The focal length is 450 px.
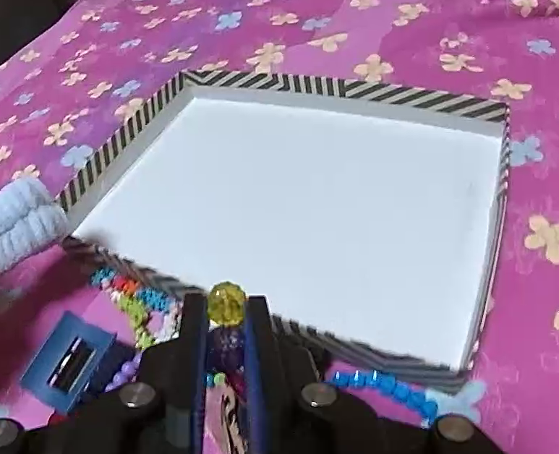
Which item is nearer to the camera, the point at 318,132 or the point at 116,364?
the point at 116,364

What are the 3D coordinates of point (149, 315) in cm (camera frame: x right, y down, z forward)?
(-8.9, 6.2, 29.3)

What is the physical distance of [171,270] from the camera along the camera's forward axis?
315 mm

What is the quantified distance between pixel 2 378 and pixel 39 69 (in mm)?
603

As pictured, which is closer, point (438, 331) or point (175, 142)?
point (438, 331)

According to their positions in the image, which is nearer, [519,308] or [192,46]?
[519,308]

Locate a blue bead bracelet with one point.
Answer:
[382,385]

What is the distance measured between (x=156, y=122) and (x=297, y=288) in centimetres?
24.1

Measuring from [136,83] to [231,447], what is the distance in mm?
469

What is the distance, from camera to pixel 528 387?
211 mm

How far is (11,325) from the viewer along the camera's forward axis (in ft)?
1.00

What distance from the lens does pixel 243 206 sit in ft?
1.13

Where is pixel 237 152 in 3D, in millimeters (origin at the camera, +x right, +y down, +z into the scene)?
(-37, -65, 386)

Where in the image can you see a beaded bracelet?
(227, 303)

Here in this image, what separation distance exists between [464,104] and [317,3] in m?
0.36

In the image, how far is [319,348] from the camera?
23.7 cm

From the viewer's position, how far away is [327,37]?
0.48 meters

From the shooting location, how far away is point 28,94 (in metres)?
0.60

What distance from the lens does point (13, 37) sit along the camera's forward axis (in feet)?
3.92
